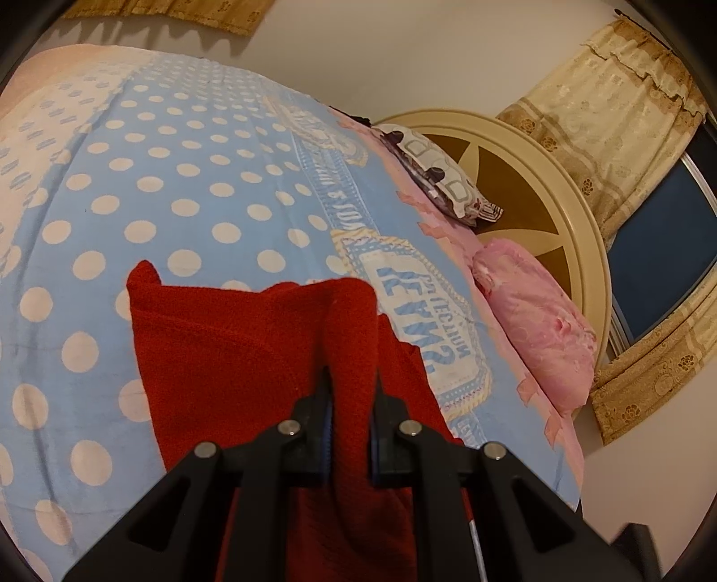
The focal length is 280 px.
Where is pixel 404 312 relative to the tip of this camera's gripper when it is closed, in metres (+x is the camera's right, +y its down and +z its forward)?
(0.075, -0.025, 0.247)

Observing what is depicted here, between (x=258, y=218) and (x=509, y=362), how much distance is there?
0.581m

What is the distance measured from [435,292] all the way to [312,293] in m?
0.380

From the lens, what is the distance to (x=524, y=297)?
615mm

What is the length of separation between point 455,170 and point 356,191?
0.634 m

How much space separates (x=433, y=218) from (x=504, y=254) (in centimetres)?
23.6

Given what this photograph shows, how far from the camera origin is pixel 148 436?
122 millimetres

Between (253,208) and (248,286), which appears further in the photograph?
(253,208)

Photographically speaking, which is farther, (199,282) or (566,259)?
(566,259)

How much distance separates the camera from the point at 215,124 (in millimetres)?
349

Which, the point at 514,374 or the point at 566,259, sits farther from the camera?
the point at 566,259

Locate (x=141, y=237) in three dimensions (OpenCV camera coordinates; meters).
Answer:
(-0.184, -0.059, 0.184)

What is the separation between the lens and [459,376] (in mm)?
379

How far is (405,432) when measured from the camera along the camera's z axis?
0.238ft

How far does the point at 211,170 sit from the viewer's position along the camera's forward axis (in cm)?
28.4

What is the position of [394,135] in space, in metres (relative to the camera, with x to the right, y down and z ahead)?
(0.185, -0.727, 1.004)

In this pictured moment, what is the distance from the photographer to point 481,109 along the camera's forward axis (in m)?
1.046

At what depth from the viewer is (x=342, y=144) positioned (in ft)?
2.137

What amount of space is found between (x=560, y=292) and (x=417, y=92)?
1.444m

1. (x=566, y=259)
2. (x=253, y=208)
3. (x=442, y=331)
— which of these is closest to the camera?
(x=253, y=208)

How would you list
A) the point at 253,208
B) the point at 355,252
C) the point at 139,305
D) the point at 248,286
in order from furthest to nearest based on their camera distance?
the point at 355,252 → the point at 253,208 → the point at 248,286 → the point at 139,305

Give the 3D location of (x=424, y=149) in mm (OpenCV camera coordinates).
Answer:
(298, -630, 953)

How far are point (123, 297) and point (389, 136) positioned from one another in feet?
3.843

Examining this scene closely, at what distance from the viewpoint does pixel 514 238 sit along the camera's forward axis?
3.300ft

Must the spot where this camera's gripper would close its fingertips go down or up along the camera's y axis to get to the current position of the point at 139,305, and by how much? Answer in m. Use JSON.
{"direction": "up", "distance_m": 0.035}

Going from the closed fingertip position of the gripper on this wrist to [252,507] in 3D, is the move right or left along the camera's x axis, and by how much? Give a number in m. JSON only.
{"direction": "left", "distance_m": 0.021}

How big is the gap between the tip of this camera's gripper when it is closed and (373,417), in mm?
47
